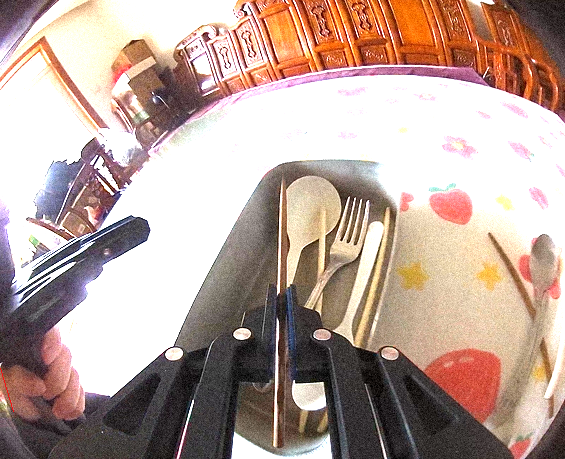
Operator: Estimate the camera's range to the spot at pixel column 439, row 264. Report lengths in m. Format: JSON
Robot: {"answer_m": 0.140}
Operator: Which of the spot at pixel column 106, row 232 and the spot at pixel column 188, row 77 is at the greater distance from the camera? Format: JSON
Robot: {"answer": "spot at pixel column 188, row 77"}
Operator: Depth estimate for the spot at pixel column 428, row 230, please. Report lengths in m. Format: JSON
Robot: {"answer_m": 0.159}
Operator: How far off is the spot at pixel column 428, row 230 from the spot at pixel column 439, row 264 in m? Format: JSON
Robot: {"answer_m": 0.034}
